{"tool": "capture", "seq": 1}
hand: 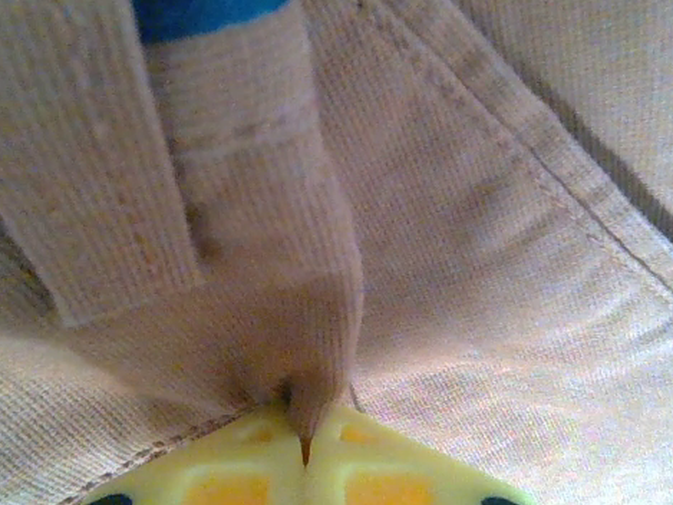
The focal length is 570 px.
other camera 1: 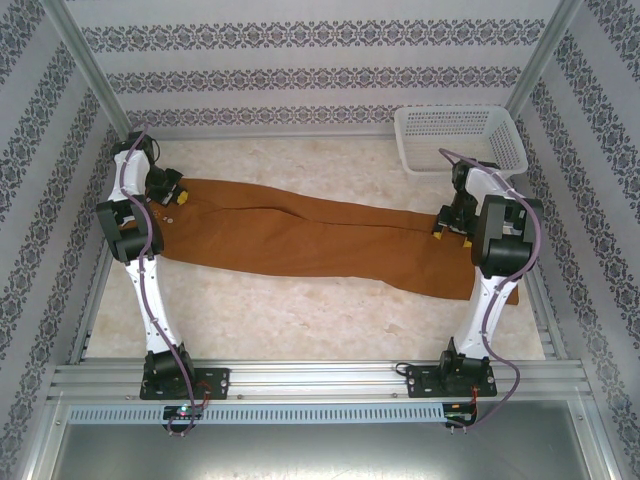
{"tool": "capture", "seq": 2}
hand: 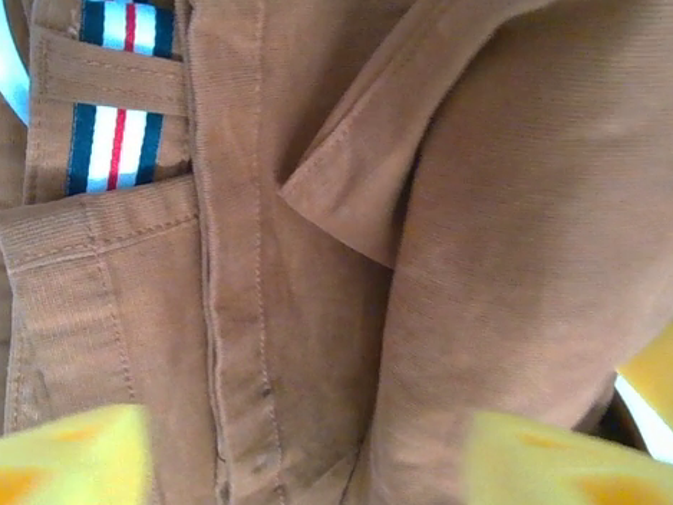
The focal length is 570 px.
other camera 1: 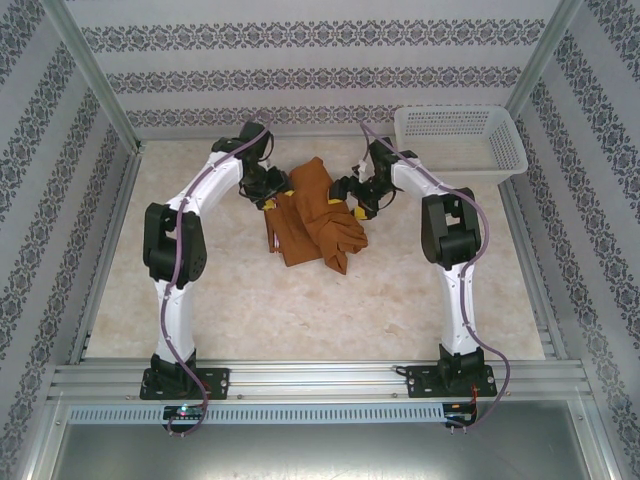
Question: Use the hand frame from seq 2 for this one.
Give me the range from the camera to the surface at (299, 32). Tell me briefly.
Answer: It's about 15.2 cm away.

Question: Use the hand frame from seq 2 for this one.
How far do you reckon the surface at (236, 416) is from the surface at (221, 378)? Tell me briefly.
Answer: Estimated: 1.7 cm.

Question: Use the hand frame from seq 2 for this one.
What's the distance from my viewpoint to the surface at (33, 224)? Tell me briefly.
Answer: I'd estimate 14.3 cm.

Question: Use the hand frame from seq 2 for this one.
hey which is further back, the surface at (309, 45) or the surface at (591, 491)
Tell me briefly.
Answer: The surface at (309, 45), it's more distant.

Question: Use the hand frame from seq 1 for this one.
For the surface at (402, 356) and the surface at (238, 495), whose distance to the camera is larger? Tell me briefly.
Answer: The farther one is the surface at (402, 356).

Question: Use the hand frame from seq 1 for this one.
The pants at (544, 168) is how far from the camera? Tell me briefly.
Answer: I'd estimate 9.2 cm.

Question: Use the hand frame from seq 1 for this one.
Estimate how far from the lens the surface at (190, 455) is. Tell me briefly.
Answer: Estimated at 7.4 cm.

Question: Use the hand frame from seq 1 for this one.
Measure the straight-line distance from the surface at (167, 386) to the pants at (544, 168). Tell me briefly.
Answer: I'd say 7.0 cm.

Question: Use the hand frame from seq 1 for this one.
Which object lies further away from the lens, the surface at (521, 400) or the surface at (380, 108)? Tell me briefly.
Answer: It would be the surface at (521, 400).

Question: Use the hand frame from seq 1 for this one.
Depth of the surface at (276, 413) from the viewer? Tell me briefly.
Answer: Estimated at 8.8 cm.

